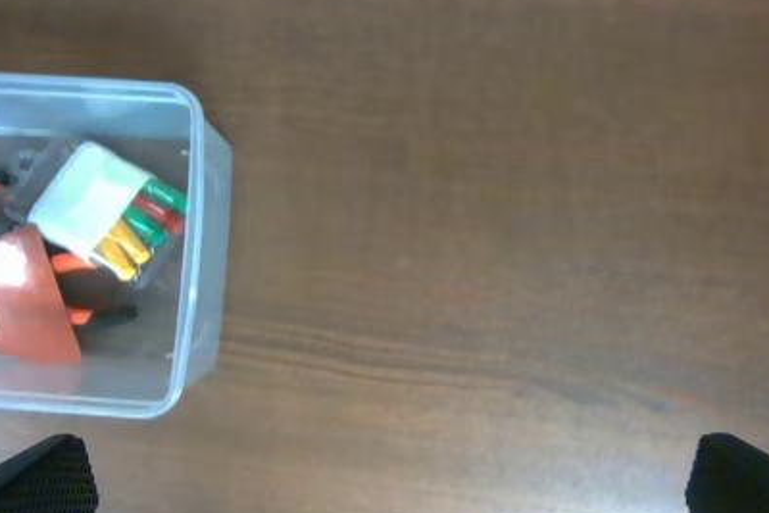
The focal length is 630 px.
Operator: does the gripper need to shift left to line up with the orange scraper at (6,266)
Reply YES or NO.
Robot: YES
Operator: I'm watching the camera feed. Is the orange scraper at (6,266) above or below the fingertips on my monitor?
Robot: above
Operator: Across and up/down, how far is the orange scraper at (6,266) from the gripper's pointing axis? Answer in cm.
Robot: left by 25.2 cm, then down by 11.6 cm
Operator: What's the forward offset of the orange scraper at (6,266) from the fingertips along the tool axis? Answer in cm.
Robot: 29.3 cm
